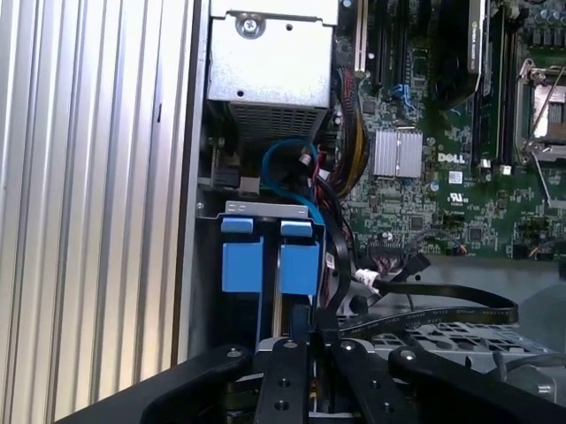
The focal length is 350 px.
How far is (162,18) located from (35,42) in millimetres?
124

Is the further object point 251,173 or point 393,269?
point 393,269

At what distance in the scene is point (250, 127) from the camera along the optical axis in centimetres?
22.1

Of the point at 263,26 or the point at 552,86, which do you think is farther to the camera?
the point at 552,86

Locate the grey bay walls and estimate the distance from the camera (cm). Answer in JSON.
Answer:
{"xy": [266, 208], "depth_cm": 18.5}

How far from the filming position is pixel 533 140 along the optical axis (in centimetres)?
32.7

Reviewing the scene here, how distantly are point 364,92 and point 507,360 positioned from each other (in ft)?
0.795

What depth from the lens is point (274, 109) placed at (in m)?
0.184

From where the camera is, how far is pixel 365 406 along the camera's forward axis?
3.09 inches

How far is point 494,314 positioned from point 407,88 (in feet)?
0.701

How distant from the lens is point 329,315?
0.490 ft

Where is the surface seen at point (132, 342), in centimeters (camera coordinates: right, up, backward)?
(-14.5, -12.2, -33.3)

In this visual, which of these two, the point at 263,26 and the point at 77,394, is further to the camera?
the point at 77,394

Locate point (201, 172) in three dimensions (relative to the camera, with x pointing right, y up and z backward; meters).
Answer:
(-0.045, 0.024, -0.191)

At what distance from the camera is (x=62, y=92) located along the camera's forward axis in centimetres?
33.5

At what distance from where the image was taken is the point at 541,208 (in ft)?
1.087

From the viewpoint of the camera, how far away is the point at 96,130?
0.336 metres

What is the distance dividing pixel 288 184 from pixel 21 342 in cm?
29.9
